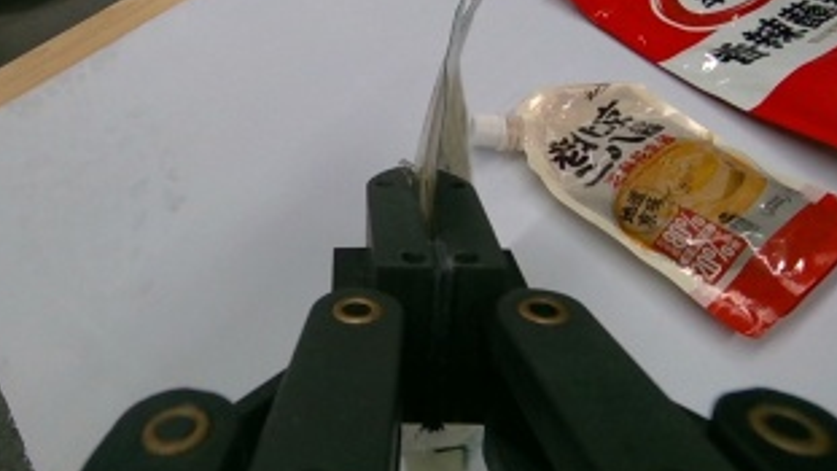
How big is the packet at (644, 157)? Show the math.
Physical span ≈ 15.3 cm
Opposite edges: (550, 90), (817, 282)
Apparent span = √((817 - 550)² + (282 - 90)²) = 329 px
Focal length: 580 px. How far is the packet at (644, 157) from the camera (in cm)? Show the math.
Depth = focal length · physical span / apparent span = 580 · 15.3 / 329 = 27.0 cm
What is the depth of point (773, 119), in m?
0.296
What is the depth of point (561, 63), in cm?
35.8
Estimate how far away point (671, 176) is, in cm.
27.4
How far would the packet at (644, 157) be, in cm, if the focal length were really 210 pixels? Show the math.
Depth = focal length · physical span / apparent span = 210 · 15.3 / 329 = 9.8 cm
